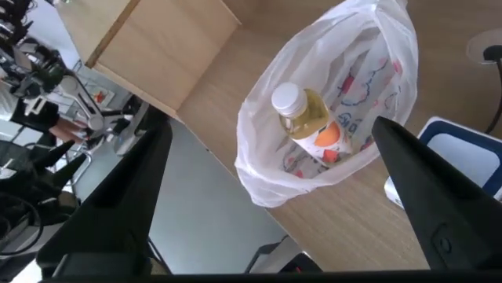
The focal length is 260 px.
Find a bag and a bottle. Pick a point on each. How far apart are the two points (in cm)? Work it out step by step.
Bag: pixel (349, 58), depth ≈ 47.3 cm
Bottle: pixel (312, 129), depth ≈ 32.2 cm
Difference across the image ≈ 17.3 cm
Depth difference = 47.3 − 32.2 = 15.1 cm
Total distance = √(difference across the image² + depth difference²) = √(17.3² + 15.1²) = 23.0 cm
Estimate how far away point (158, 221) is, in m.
1.724
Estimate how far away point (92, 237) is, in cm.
6.6
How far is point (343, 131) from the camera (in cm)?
36.8
